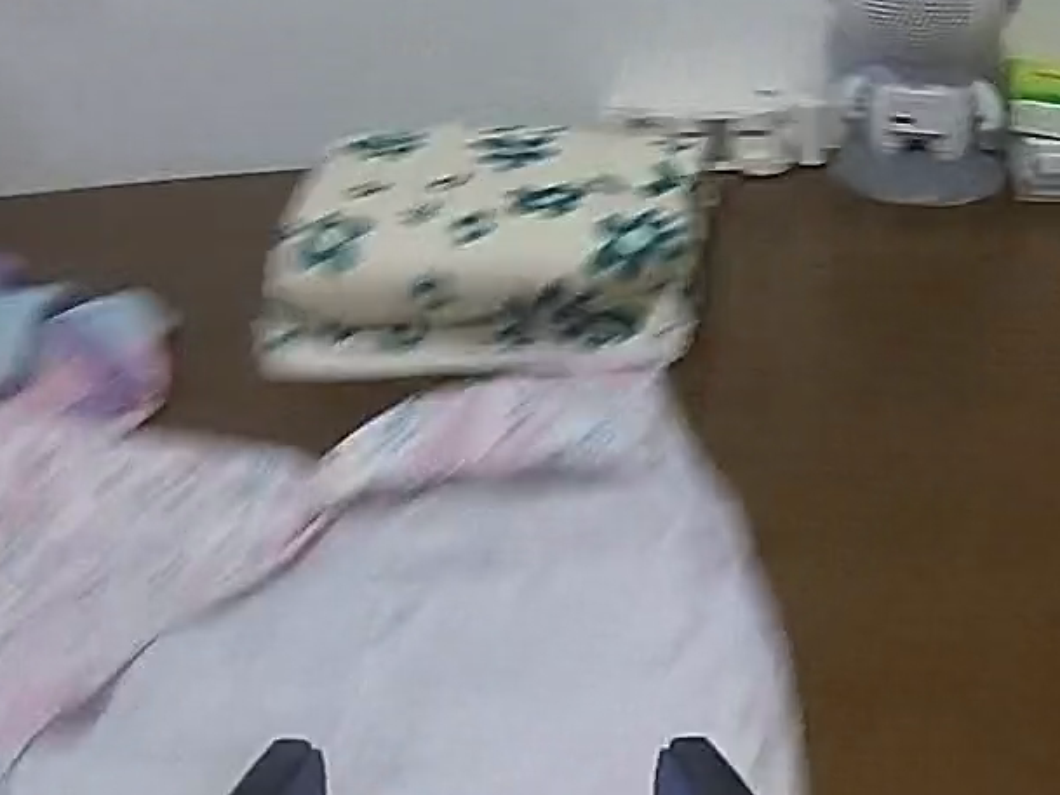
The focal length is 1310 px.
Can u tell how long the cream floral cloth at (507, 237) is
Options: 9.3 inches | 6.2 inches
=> 6.2 inches
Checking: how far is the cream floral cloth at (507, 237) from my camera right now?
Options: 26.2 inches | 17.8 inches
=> 17.8 inches
